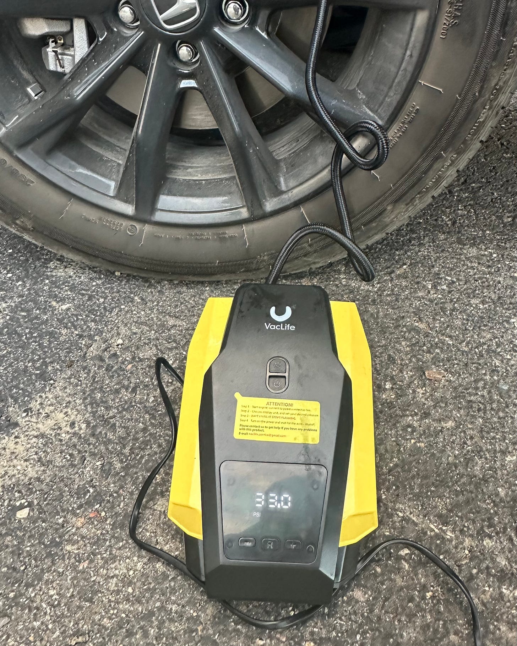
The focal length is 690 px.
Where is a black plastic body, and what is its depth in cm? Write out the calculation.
Location: (224, 447)
Edge pixels: (268, 599), (281, 286)
Apparent size = sqrt((281 - 268)**2 + (599 - 286)**2) = 313 px
True size ~ 22.7 cm
Distance = focal length * true size / apparent size = 690 * 22.7 / 313 = 50.0 cm
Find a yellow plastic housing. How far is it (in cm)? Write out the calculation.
Location: (360, 434)
Edge pixels: (180, 415), (372, 428)
Apparent size = sqrt((372 - 180)**2 + (428 - 415)**2) = 192 px
True size ~ 14.8 cm
Distance = focal length * true size / apparent size = 690 * 14.8 / 192 = 53.2 cm
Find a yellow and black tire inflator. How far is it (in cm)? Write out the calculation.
Location: (275, 444)
Edge pixels: (269, 599), (282, 286)
Apparent size = sqrt((282 - 269)**2 + (599 - 286)**2) = 313 px
True size ~ 22.5 cm
Distance = focal length * true size / apparent size = 690 * 22.5 / 313 = 49.6 cm
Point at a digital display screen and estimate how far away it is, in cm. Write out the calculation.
Location: (272, 511)
Edge pixels: (222, 504), (321, 516)
Apparent size = sqrt((321 - 222)**2 + (516 - 504)**2) = 100 px
True size ~ 6.9 cm
Distance = focal length * true size / apparent size = 690 * 6.9 / 100 = 47.6 cm
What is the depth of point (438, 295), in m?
0.678
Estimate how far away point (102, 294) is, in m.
0.704
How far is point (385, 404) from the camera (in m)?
0.604
